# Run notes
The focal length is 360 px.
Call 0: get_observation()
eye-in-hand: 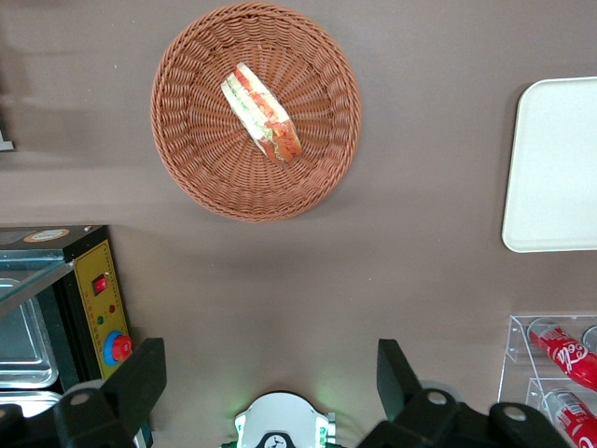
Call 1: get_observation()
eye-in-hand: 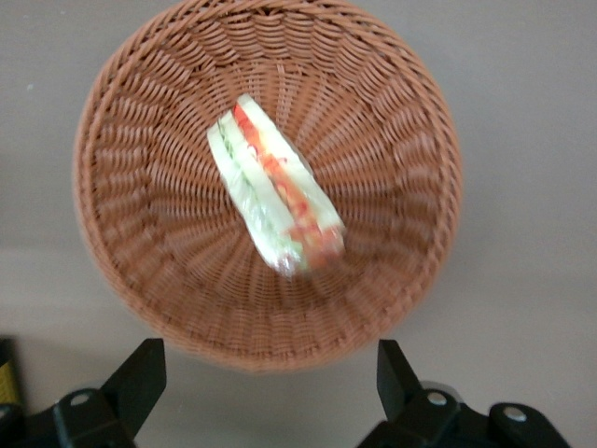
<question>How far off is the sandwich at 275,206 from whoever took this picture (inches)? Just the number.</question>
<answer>8.4</answer>
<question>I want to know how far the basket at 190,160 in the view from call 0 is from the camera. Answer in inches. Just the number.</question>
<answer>21.7</answer>
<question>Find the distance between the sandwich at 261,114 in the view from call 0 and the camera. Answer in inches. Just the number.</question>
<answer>17.3</answer>
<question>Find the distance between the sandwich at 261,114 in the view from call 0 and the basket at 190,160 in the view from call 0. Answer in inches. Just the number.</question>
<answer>6.6</answer>
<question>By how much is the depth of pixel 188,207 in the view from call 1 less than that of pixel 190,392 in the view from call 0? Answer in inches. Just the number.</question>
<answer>15.7</answer>
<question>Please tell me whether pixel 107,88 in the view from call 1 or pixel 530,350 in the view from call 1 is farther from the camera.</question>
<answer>pixel 530,350 in the view from call 1</answer>
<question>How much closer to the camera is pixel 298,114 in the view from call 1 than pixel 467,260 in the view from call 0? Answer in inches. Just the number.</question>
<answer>12.2</answer>
